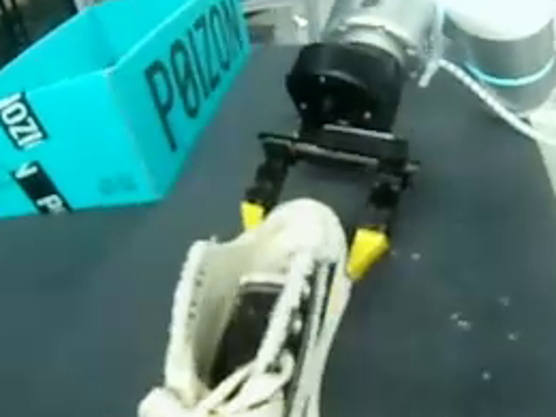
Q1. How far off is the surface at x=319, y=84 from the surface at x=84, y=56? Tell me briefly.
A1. approx 586 mm

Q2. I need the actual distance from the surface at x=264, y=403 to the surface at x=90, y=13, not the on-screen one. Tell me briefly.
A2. 778 mm

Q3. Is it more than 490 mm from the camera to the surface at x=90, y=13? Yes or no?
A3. yes

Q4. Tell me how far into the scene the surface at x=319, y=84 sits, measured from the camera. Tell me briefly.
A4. 316 mm or so.

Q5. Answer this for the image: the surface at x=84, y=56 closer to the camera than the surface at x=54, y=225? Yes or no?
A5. no

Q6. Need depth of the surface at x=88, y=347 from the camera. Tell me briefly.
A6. It's 338 mm away.

